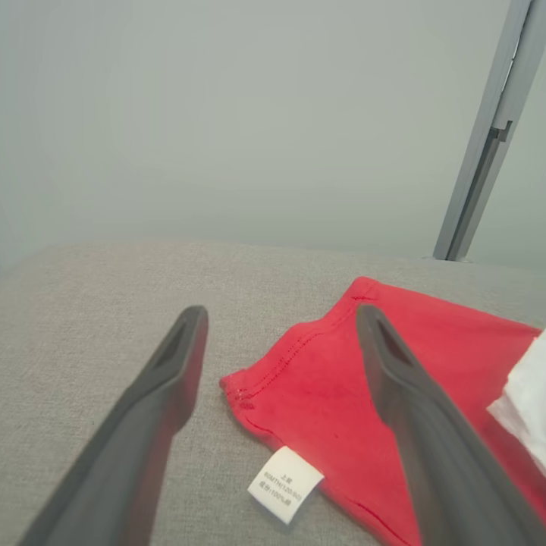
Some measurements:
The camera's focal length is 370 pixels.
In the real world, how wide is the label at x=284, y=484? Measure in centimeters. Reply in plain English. The breadth of the label at x=284, y=484 is about 2.5 cm.
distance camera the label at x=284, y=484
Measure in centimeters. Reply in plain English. In this image, the depth of the label at x=284, y=484 is roughly 17.9 cm.
